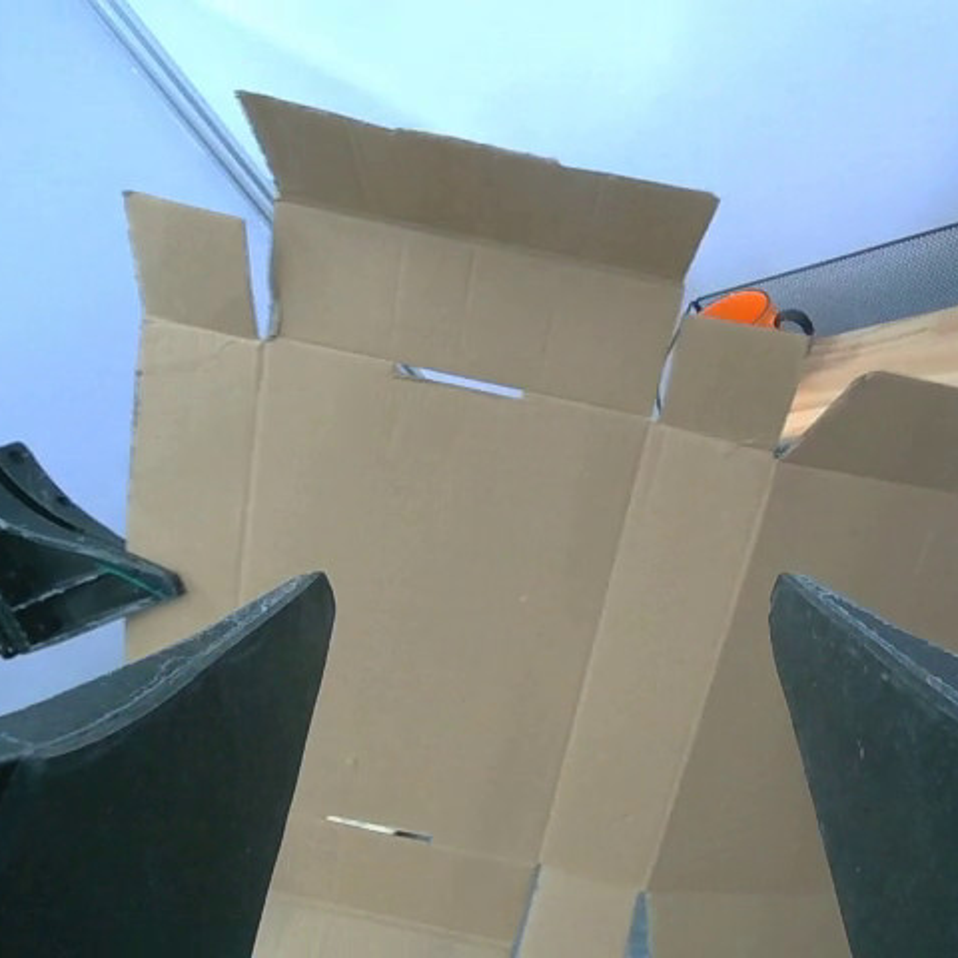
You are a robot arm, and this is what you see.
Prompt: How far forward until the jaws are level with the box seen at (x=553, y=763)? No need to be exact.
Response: About 0.06 m.

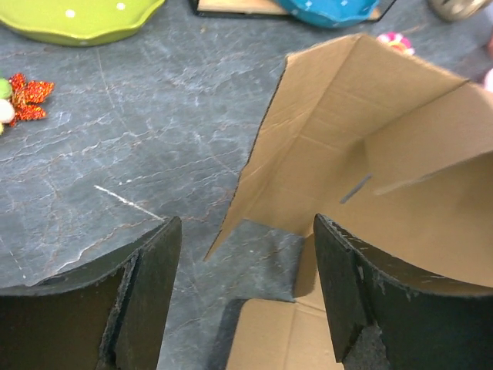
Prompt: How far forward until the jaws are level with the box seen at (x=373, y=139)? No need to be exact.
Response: About 0.06 m.

